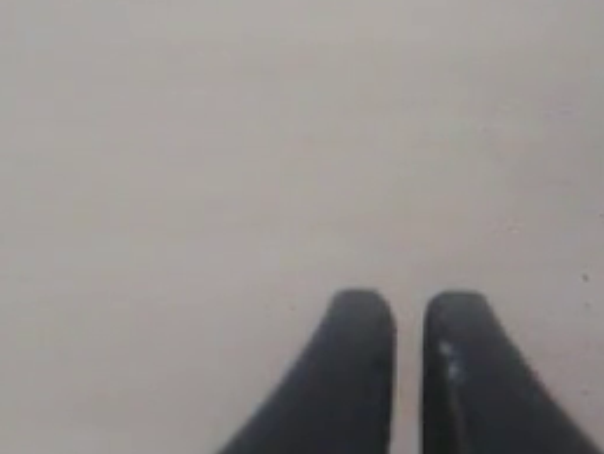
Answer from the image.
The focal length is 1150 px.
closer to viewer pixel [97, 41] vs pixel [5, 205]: pixel [5, 205]
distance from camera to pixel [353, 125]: 473 millimeters
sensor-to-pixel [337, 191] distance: 439 millimeters
